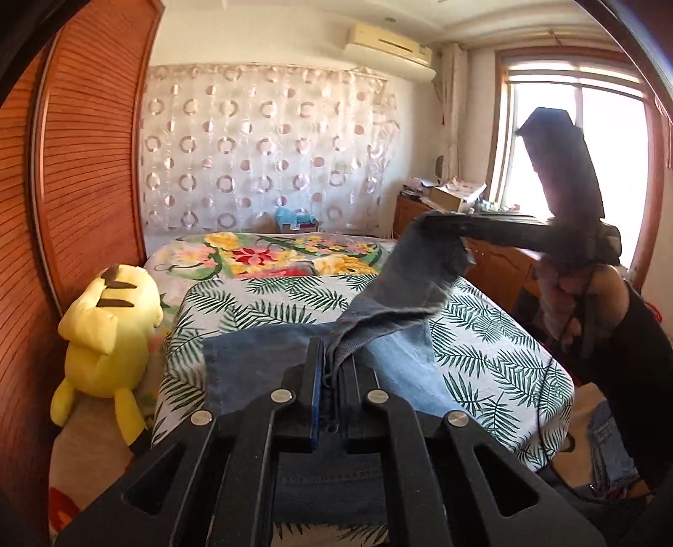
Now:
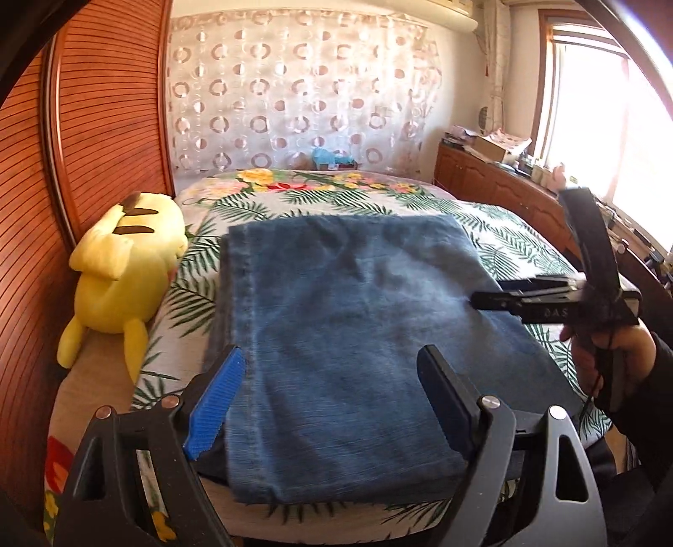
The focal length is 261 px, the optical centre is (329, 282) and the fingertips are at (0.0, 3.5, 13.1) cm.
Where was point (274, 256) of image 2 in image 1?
[246, 367]
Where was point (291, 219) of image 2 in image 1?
[256, 325]
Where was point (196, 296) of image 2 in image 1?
[187, 384]
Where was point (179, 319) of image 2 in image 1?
[177, 404]
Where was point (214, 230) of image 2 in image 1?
[193, 321]
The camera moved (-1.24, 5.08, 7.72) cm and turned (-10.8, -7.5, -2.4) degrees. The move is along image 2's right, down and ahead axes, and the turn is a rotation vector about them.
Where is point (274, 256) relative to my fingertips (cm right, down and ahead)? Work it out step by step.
In image 1: (246, 367)
Lens distortion: too large to triangulate
Estimated depth ≈ 22.0 cm
Right of the camera ≈ -4.8 cm
Down from the camera ≈ -2.2 cm
Offset = (right, down, depth) − fingertips = (-4.8, -2.2, 22.0) − (0.0, 3.5, 13.1) = (-4.8, -5.7, 8.9) cm
Between the fingers? no
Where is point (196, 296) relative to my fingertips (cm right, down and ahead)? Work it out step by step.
In image 1: (187, 384)
Lens distortion: too large to triangulate
Estimated depth ≈ 22.6 cm
Right of the camera ≈ -12.8 cm
Down from the camera ≈ 1.3 cm
Offset = (right, down, depth) − fingertips = (-12.8, 1.3, 22.6) − (0.0, 3.5, 13.1) = (-12.8, -2.2, 9.5) cm
Between the fingers? no
